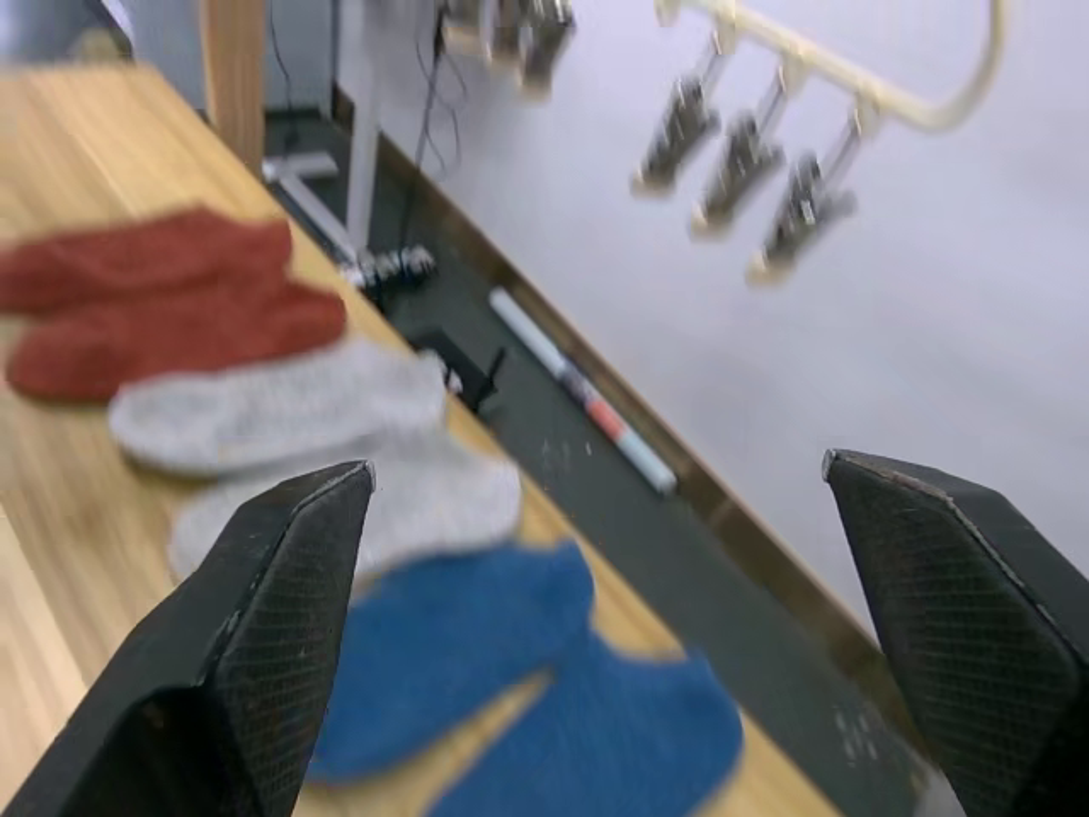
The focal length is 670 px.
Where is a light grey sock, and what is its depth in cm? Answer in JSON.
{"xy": [240, 417], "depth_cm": 39.7}
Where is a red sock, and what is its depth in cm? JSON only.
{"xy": [172, 251], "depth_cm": 49.8}
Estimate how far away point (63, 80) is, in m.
0.62
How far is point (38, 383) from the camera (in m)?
0.38
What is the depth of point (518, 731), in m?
0.31
